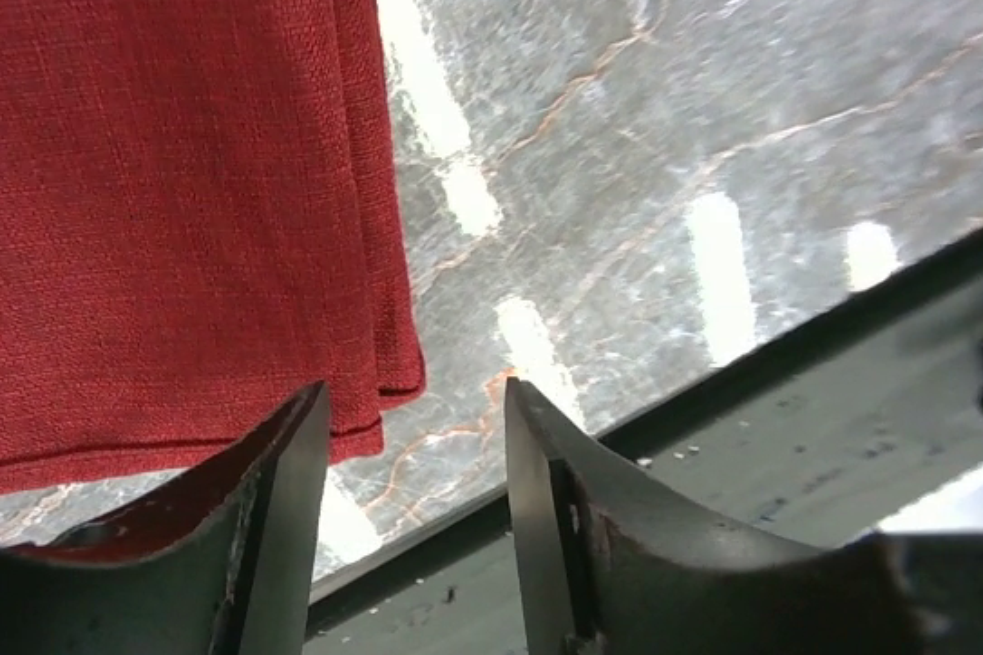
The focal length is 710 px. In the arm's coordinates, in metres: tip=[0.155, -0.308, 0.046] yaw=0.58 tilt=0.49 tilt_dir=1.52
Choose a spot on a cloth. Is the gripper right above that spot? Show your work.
Cloth: pixel (116, 223)
Spot straight below the gripper: (379, 335)
Gap right in the picture ~ -0.055 m
Gap up in the picture ~ 0.035 m
Picture right, in the arm's axes = (cos(yaw), sin(yaw)) = (cos(0.58), sin(0.58)) = (0.836, 0.548)
Picture up, in the arm's axes = (-sin(yaw), cos(yaw)) = (-0.548, 0.836)
Move = gap right * picture right + gap up * picture up = -0.055 * (0.836, 0.548) + 0.035 * (-0.548, 0.836) = (-0.065, -0.001) m
Goal = tip + move = (0.155, -0.308) + (-0.065, -0.001) = (0.090, -0.309) m
Length of the move = sqrt((-0.065)**2 + (-0.001)**2) = 0.065 m
Lined up (within 0.02 m)? 0.065 >= 0.02, so no
